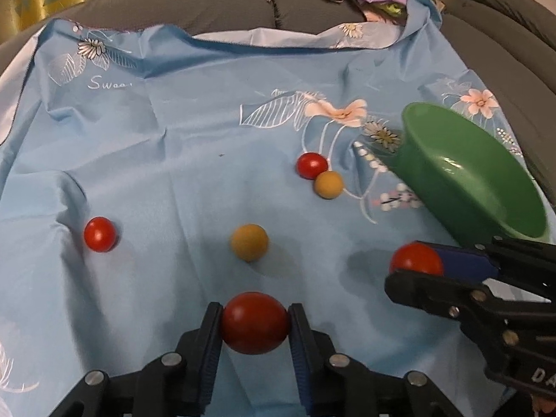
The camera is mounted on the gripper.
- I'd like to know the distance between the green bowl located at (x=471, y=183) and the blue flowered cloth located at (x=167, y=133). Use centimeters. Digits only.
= 38
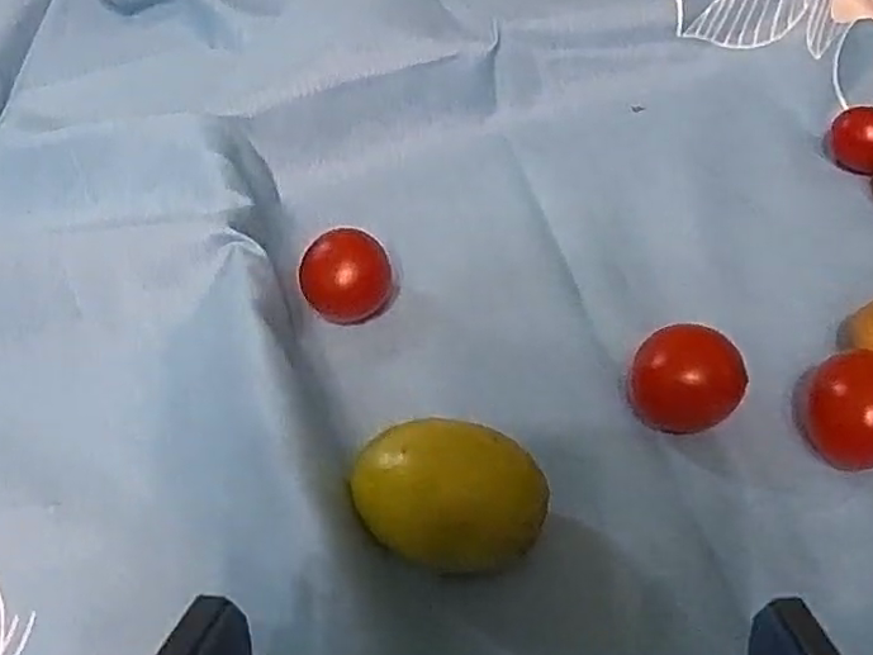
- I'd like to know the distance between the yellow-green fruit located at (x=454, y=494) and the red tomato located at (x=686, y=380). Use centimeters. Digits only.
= 7
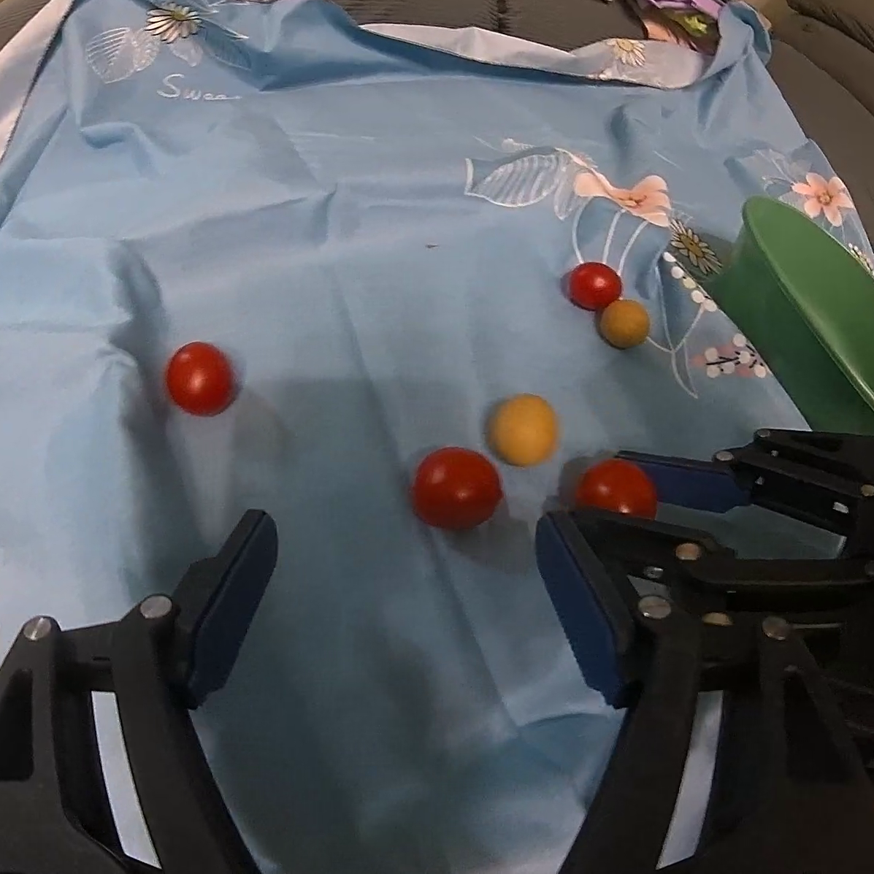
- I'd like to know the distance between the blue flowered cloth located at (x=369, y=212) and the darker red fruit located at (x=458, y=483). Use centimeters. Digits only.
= 15
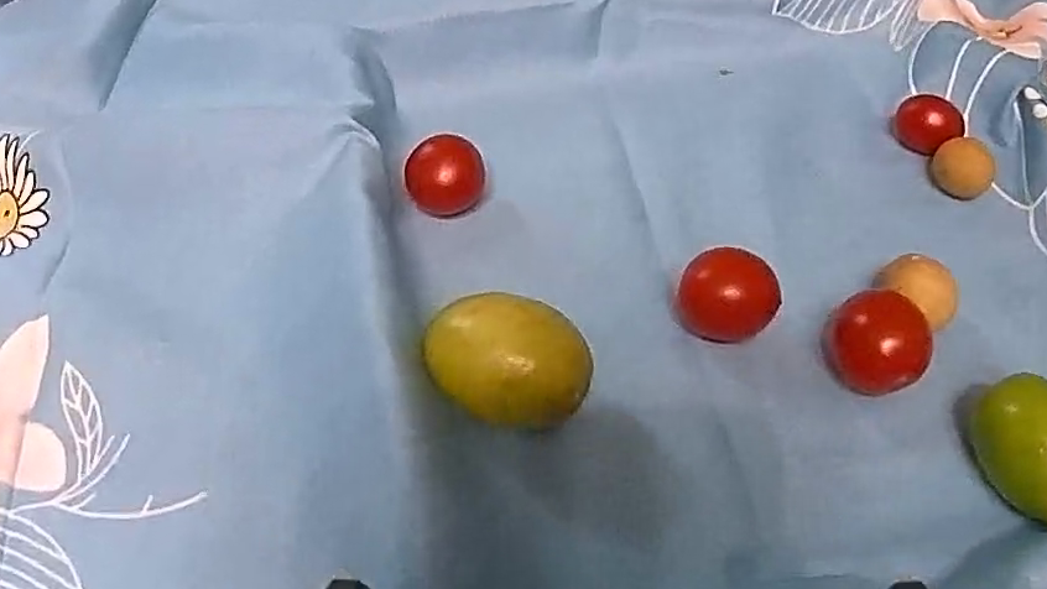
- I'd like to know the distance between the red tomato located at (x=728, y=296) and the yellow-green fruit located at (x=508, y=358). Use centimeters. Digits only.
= 7
